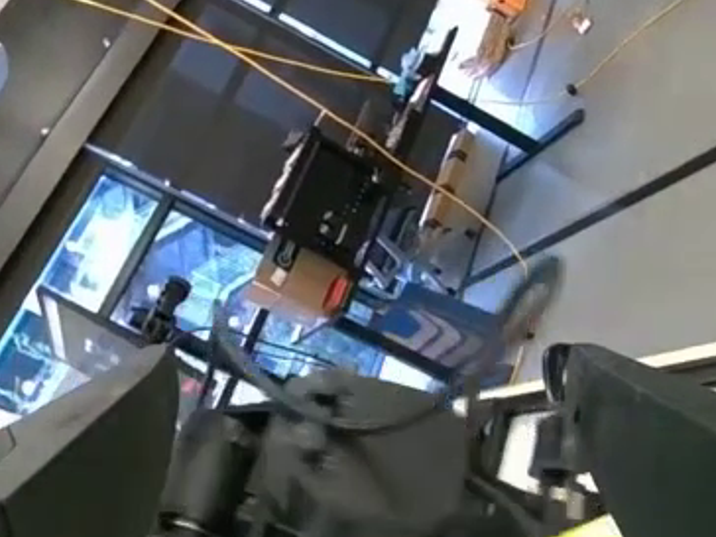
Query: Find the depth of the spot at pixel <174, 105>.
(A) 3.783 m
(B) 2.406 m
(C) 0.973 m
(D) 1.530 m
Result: (A) 3.783 m
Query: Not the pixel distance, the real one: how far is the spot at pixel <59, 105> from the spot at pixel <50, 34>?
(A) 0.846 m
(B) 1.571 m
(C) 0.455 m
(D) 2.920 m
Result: (C) 0.455 m
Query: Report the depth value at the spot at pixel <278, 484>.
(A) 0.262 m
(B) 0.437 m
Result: (A) 0.262 m
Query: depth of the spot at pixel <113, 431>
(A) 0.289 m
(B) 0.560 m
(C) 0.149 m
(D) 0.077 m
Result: (D) 0.077 m
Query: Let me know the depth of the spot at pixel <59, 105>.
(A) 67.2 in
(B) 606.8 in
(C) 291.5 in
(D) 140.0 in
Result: (D) 140.0 in
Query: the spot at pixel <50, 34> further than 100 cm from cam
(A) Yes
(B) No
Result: (A) Yes
